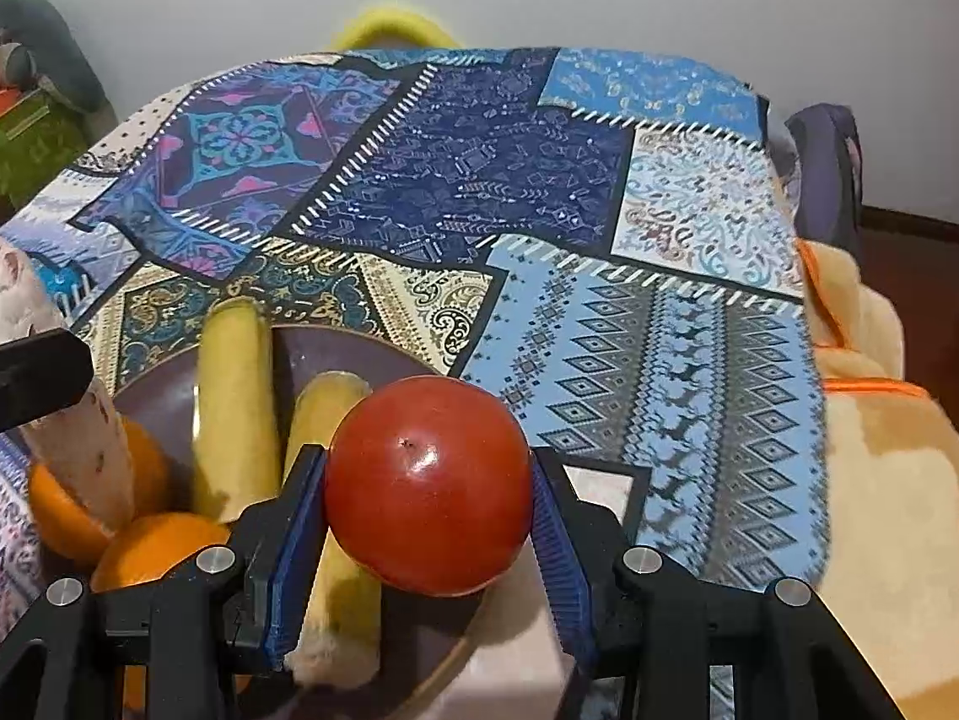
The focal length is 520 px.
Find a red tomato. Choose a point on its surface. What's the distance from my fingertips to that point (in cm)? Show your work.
Where the fingertips would meet: pixel (426, 479), depth: about 12.9 cm
Red tomato: pixel (427, 467), depth: about 9.6 cm
Ahead = object depth - fingertip depth = 9.6 - 12.9 = -3.3 cm
Right of the fingertips: about 0.0 cm
Down from the fingertips: about -1.2 cm
Distance = sqrt(ahead^2 + right^2 + down^2) = sqrt((-3.3)^2 + 0.0^2 + (-1.2)^2) = 3.5 cm
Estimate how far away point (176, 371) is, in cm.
23.5
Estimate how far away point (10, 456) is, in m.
0.21
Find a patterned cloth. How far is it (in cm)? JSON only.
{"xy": [539, 223], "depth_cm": 30.4}
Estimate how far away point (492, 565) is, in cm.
9.9
